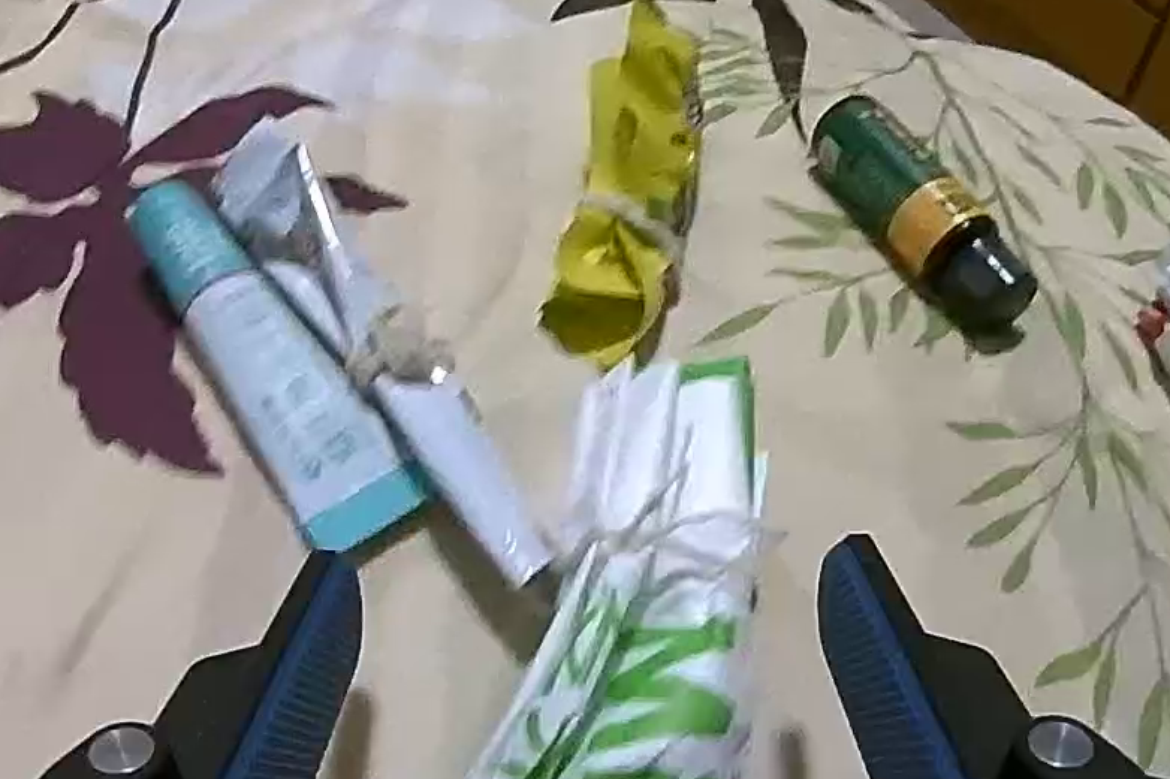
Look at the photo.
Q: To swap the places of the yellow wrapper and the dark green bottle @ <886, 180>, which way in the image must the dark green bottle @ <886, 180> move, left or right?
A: left
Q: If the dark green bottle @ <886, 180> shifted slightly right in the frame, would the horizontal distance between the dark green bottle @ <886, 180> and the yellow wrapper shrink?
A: no
